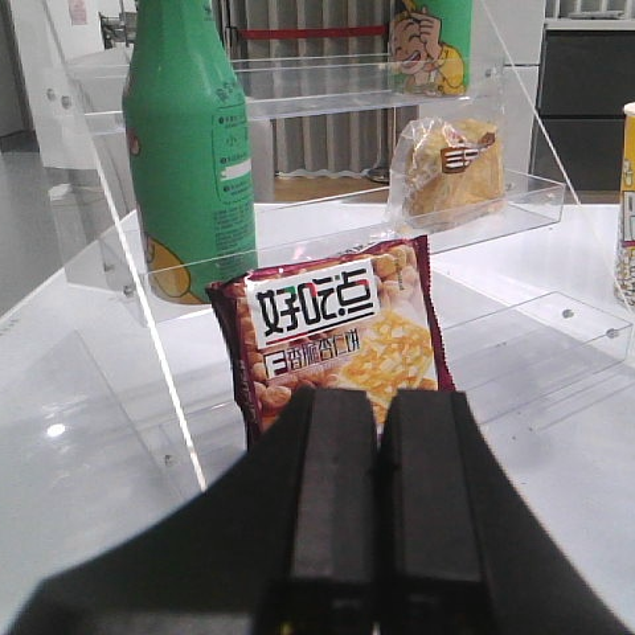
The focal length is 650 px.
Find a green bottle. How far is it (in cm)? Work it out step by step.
Pixel: (184, 146)
Edges: (130, 157), (249, 140)
Apparent span = √((249 − 130)² + (157 − 140)²) = 120 px
Real span ≈ 6.4 cm
Distance = focal length × real span / apparent span = 650 × 6.4 / 120 = 34.7 cm
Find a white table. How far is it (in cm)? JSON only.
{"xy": [593, 476], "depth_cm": 39.2}
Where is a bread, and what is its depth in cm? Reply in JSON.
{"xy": [451, 164], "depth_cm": 45.5}
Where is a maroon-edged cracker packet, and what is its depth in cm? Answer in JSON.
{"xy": [339, 334], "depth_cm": 37.0}
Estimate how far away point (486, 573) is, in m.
0.071
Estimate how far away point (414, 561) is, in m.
0.072
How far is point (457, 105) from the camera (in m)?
0.557
